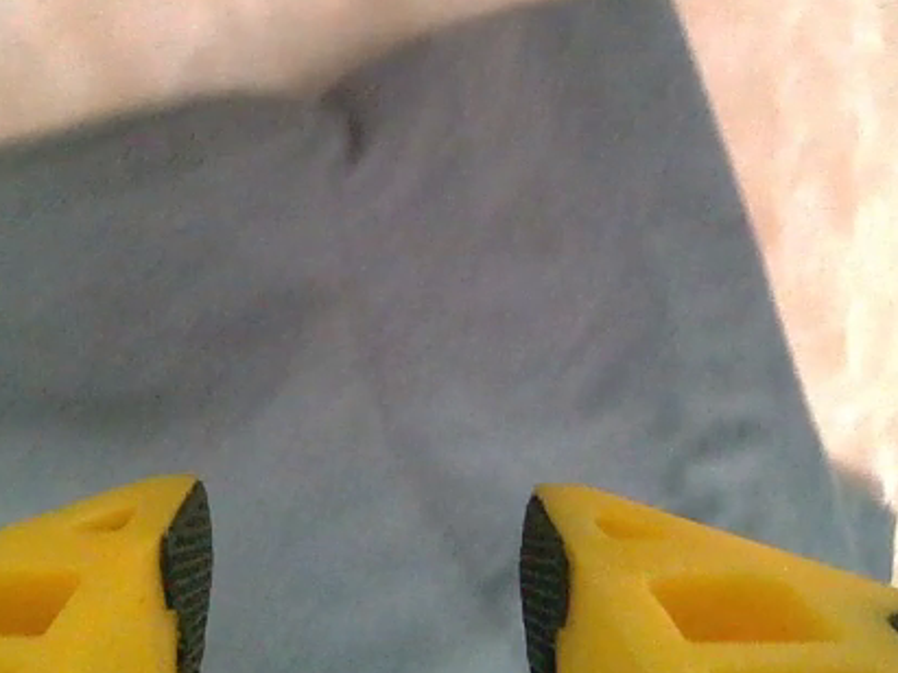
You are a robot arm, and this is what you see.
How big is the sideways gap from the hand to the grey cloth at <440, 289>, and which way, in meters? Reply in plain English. Seen from the wrist camera, the grey cloth at <440, 289> is offset from the fingertips by 0.014 m right.
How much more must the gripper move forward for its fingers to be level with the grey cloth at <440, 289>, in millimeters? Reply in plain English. In the gripper's forward direction, the gap from the tips to the grey cloth at <440, 289> measures 69 mm.
